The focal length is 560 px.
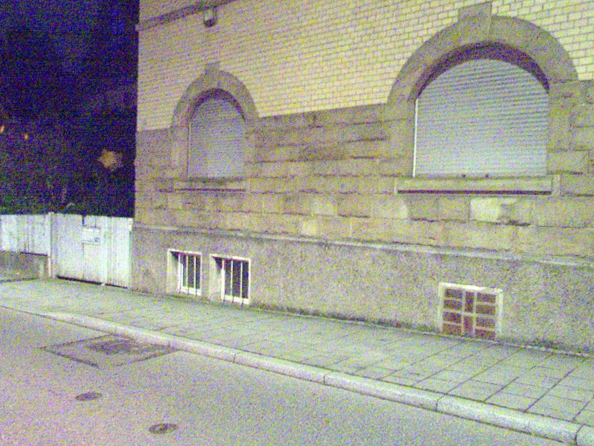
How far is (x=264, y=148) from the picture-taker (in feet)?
28.2

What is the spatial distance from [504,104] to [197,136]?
18.1ft

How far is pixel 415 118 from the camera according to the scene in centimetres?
710

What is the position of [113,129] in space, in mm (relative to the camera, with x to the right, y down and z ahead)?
(-7768, -3846, 23747)

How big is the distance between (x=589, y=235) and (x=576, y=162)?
2.38 feet

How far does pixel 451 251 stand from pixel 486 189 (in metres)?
0.80

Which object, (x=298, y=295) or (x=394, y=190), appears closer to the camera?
(x=394, y=190)

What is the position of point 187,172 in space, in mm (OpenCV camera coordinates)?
(-1989, -890, 10167)

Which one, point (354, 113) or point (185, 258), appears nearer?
point (354, 113)

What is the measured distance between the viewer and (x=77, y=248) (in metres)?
12.6

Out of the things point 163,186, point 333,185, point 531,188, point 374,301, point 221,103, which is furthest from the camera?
point 163,186

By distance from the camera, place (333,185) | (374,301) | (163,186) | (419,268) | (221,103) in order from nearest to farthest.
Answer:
1. (419,268)
2. (374,301)
3. (333,185)
4. (221,103)
5. (163,186)

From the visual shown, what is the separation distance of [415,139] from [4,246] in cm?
1240

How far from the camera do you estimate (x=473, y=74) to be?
661 cm

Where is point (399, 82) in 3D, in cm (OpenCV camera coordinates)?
(129, -171, 700)

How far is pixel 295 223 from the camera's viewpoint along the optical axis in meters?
8.19

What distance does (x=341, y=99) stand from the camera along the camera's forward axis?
7.65 m

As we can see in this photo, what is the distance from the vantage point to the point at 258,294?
863 cm

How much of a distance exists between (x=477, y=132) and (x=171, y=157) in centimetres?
570

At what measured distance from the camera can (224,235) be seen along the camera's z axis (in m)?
9.16

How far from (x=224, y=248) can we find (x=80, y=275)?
16.4 feet

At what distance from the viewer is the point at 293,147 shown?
8.22 m

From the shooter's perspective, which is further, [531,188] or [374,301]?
[374,301]
